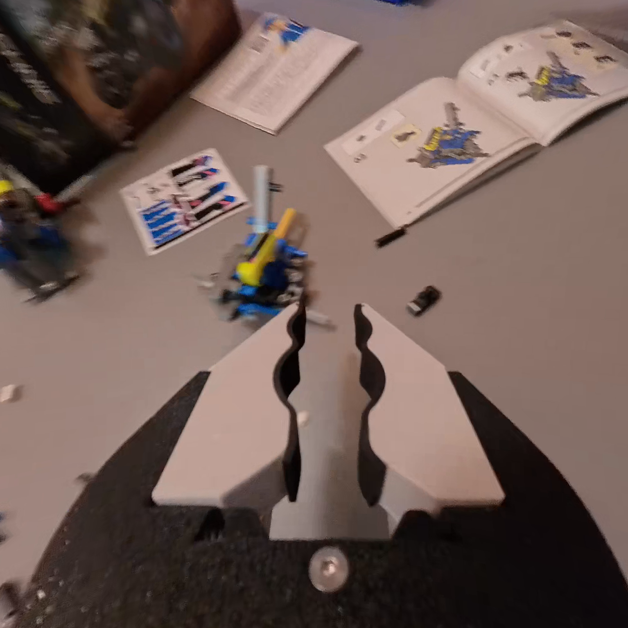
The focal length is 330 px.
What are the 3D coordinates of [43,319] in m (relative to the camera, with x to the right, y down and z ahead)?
(-0.191, 0.006, 0.247)

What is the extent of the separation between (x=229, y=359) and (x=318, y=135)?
255 mm

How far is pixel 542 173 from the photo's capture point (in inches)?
9.64

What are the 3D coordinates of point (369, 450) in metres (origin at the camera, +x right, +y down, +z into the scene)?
(0.013, 0.031, 0.070)

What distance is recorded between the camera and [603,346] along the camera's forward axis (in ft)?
0.597

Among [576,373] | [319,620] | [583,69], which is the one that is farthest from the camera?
[583,69]

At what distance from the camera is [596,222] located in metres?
0.220

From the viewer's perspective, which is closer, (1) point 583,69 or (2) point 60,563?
(2) point 60,563

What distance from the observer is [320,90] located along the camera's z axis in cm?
32.1

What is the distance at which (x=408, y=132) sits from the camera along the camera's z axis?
270 millimetres

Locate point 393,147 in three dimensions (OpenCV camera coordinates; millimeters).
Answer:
(64, -128, 268)

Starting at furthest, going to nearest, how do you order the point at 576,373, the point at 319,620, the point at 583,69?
the point at 583,69 > the point at 576,373 > the point at 319,620

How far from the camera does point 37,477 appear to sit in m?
0.195

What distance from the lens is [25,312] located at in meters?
0.252

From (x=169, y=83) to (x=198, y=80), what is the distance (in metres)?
0.035

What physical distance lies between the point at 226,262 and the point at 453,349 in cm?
14.4

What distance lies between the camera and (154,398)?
208 mm

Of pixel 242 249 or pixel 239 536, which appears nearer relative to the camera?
pixel 239 536

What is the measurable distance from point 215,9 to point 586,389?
0.434 metres

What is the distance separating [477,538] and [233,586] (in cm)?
4.1

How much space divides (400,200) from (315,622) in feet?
0.812

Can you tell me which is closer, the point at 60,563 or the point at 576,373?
the point at 60,563

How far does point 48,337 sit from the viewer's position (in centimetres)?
23.9
